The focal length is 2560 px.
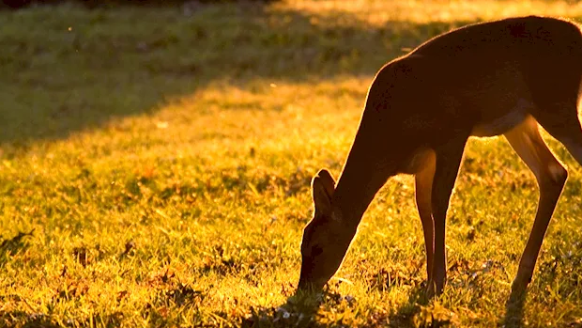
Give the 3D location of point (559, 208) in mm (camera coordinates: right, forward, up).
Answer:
(2434, 23216, -401)

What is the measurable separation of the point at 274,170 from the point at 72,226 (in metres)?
4.25

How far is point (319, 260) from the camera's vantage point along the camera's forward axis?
1629cm

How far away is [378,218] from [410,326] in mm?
7763

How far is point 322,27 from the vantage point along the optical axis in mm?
46869

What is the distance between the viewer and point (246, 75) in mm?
42604

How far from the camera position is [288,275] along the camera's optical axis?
1833cm

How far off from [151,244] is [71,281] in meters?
2.96

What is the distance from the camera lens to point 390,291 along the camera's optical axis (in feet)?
55.3

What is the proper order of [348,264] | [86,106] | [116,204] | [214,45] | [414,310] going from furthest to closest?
[214,45], [86,106], [116,204], [348,264], [414,310]

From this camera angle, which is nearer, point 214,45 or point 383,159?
point 383,159

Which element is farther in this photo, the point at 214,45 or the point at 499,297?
the point at 214,45

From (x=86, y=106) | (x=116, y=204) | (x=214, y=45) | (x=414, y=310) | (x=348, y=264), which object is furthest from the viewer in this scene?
(x=214, y=45)

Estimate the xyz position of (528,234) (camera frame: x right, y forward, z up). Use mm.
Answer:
(1962, 21161, -583)

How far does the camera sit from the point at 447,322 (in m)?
15.1

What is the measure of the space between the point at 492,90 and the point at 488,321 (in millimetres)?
1764

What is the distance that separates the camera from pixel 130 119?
35876 millimetres

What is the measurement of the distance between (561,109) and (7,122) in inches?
797

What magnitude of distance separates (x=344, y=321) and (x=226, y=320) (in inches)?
30.0

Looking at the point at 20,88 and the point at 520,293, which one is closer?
the point at 520,293

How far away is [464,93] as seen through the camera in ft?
53.2

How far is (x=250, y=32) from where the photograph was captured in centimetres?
4646

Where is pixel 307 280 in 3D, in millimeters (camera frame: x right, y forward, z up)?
(105, 16339, -743)
